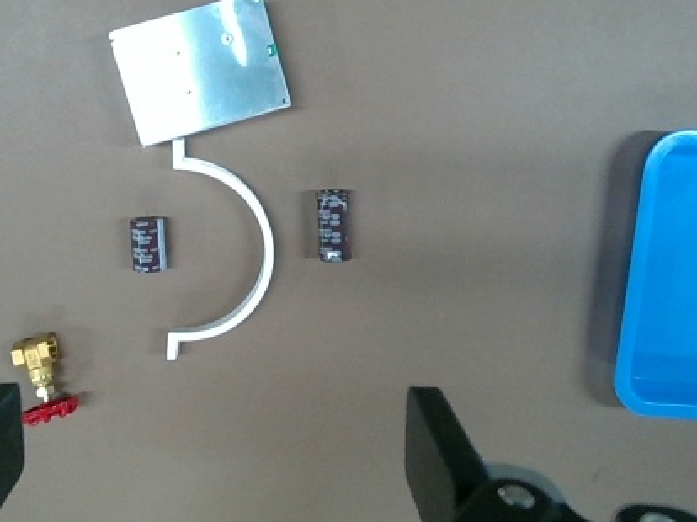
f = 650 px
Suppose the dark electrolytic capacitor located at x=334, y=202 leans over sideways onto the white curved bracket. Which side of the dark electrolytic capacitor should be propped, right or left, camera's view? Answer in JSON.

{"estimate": "left"}

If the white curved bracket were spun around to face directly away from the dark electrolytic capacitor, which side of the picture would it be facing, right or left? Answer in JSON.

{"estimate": "left"}

